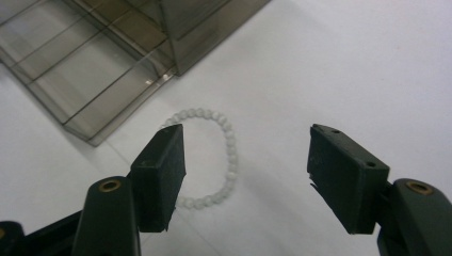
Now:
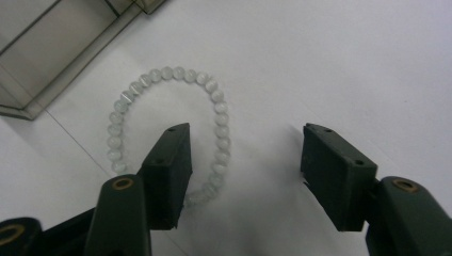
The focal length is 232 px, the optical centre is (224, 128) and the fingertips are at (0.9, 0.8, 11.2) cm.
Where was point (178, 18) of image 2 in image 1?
[198, 78]
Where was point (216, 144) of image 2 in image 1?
[227, 160]
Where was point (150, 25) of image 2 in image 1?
[179, 83]
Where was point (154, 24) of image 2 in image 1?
[181, 82]
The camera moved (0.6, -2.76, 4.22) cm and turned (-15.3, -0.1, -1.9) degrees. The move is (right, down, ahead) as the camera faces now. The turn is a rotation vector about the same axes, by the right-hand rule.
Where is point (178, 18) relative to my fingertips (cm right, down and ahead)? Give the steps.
Match in image 1: (198, 78)
Lens distortion: small
With the camera's turn undone = (198, 78) rotated by (15.3, 0.1, 1.9) degrees = (199, 6)
Parallax in x = 199 - 178 = 21 px
Pixels from centre = 199 - 224 = -25 px
Depth = (focal length · move right - pixels from centre · move ahead) / parallax = (232 · 0.6 - (-25) · 4.22) / 21 = (139.2 - (-105.5)) / 21 = 244.7 / 21 = 11.7 cm
Right of the camera = (x - centre x) · depth / focal length = (178 - 224) · 11.7 / 232 = -2.3 cm
Down from the camera = (y - centre y) · depth / focal length = (18 - 128) · 11.7 / 232 = -5.5 cm
Offset = (right, down, depth) - fingertips = (-2.3, -5.5, 11.7) - (0.9, 0.8, 11.2) = (-3.2, -6.3, 0.5) cm
If I closed now, would that point be between the fingertips? no
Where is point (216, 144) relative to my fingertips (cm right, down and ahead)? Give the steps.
Match in image 1: (227, 160)
Lens distortion: small
With the camera's turn undone = (227, 160) rotated by (15.3, 0.1, 1.9) degrees = (227, 98)
Parallax in y = 98 - 144 = -46 px
Pixels from centre = 98 - 128 = -30 px
Depth = (focal length · move down - pixels from centre · move ahead) / parallax = (232 · (-2.76) - (-30) · 4.22) / (-46) = (-640.32 - (-126.6)) / (-46) = -513.72 / (-46) = 11.2 cm
Right of the camera = (x - centre x) · depth / focal length = (216 - 224) · 11.2 / 232 = -0.4 cm
Down from the camera = (y - centre y) · depth / focal length = (144 - 128) · 11.2 / 232 = 0.8 cm
Offset = (right, down, depth) - fingertips = (-0.4, 0.8, 11.2) - (0.9, 0.8, 11.2) = (-1.3, 0.0, 0.0) cm
If I closed now, would that point be between the fingertips? yes
